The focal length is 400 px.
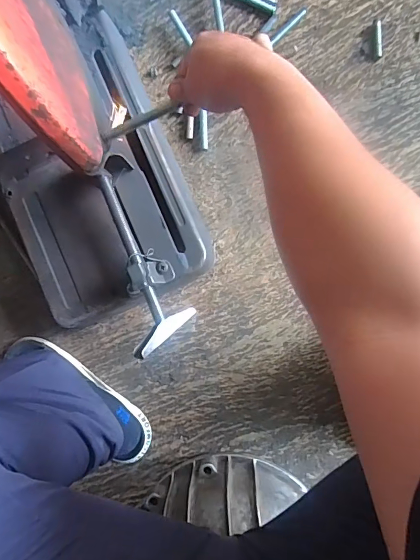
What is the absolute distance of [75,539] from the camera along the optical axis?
1.038ft

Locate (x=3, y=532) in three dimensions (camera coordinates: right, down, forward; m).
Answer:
(-0.146, 0.179, 0.286)

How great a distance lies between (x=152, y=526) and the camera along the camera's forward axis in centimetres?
37.1

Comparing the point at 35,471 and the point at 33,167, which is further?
the point at 33,167

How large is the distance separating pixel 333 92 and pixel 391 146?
0.397 feet

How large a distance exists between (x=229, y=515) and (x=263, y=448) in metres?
0.13

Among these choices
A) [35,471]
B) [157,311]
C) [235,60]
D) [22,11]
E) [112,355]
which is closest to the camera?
[22,11]

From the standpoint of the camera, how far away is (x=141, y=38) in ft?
2.16

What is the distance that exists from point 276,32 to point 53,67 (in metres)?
0.48

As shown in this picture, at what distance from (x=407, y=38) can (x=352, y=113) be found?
0.434ft

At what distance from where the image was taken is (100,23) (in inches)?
23.50

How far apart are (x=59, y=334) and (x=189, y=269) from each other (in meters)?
0.26

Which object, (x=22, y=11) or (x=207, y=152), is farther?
(x=207, y=152)

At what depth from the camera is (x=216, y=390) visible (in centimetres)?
64.4

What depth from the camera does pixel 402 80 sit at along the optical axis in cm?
60.9

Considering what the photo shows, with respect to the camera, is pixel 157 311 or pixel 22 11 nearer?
pixel 22 11

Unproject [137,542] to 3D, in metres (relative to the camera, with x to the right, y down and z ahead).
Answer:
(-0.062, 0.224, 0.345)

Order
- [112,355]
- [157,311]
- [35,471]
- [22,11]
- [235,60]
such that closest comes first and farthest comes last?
1. [22,11]
2. [235,60]
3. [35,471]
4. [157,311]
5. [112,355]

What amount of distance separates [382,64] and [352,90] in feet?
0.18

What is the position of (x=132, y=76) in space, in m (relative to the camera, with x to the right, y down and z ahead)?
(-0.117, -0.307, 0.610)

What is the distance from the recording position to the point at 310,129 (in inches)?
10.64

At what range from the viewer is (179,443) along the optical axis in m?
0.65

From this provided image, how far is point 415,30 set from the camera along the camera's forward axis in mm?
603
